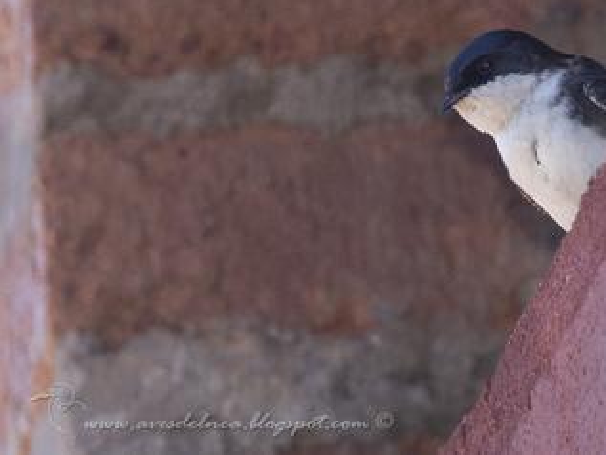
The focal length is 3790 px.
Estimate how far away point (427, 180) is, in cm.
112.6
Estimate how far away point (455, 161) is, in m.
1.134
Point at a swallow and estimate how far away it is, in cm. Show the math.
Location: (540, 113)
Edge pixels: (471, 41), (595, 173)
Size in pixels = sqrt((595 - 471)^2 + (173 - 41)^2) = 181 px
Physical size: about 6.1 cm
Distance = focal length * physical size / size in pixels = 3790 * 6.1 / 181 = 127.7 cm
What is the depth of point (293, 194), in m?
1.121
